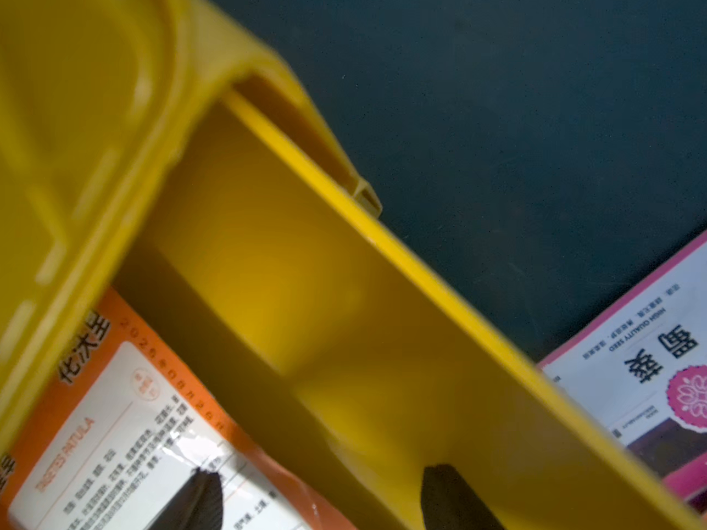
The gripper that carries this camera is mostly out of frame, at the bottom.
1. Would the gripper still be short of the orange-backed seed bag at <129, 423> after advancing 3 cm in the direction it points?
No.
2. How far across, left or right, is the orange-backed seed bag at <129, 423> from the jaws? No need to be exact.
Left 2 in.
